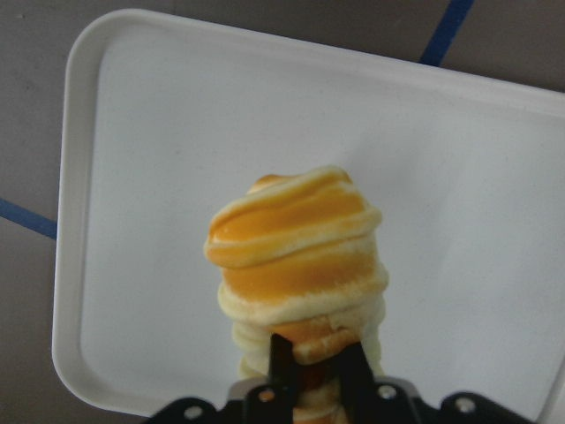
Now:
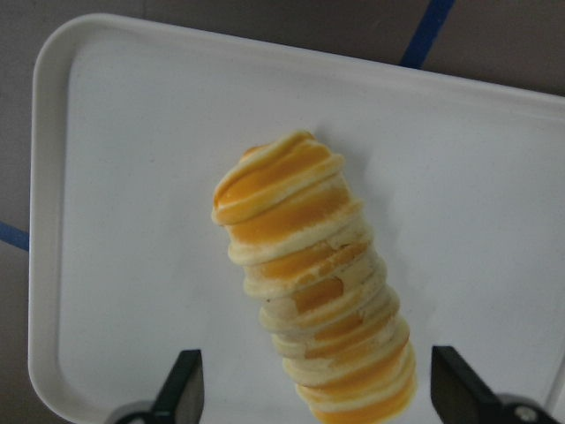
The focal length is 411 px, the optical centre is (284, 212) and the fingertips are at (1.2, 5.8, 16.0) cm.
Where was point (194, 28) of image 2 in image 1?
[222, 24]
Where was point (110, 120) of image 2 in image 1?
[138, 112]
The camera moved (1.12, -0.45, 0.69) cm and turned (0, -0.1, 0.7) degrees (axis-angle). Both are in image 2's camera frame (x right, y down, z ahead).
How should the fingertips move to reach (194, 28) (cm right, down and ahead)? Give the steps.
In image 1: (222, 24)
Lens distortion: small
Corrected for the turn = (222, 24) rotated by (0, 0.1, -0.7) degrees = (220, 25)
Parallax in x = 220 − 194 = 26 px
Pixels from centre = 220 − 284 = -64 px
Depth = (focal length × move right − pixels from centre × move ahead) / parallax = (411 × 1.12 − (-64) × 0.69) / 26 = (460.32 − (-44.16)) / 26 = 504.48 / 26 = 19.4 cm
Right of the camera = (x − centre x) × depth / focal length = (194 − 284) × 19.4 / 411 = -4.2 cm
Down from the camera = (y − centre y) × depth / focal length = (28 − 212) × 19.4 / 411 = -8.7 cm
From the fingertips = (right, down, depth) − fingertips = (-4.2, -8.7, 19.4) − (1.2, 5.8, 16.0) = (-5.4, -14.5, 3.4) cm
Between the fingers? no
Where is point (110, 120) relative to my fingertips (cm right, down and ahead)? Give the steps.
In image 1: (138, 112)
Lens distortion: small
Corrected for the turn = (138, 112) rotated by (0, 0.1, -0.7) degrees = (138, 114)
Parallax in x = 138 − 110 = 28 px
Pixels from centre = 138 − 284 = -146 px
Depth = (focal length × move right − pixels from centre × move ahead) / parallax = (411 × 1.12 − (-146) × 0.69) / 28 = (460.32 − (-100.74)) / 28 = 561.06 / 28 = 20.0 cm
Right of the camera = (x − centre x) × depth / focal length = (110 − 284) × 20.0 / 411 = -8.5 cm
Down from the camera = (y − centre y) × depth / focal length = (120 − 212) × 20.0 / 411 = -4.5 cm
From the fingertips = (right, down, depth) − fingertips = (-8.5, -4.5, 20.0) − (1.2, 5.8, 16.0) = (-9.7, -10.3, 4.0) cm
Between the fingers? no
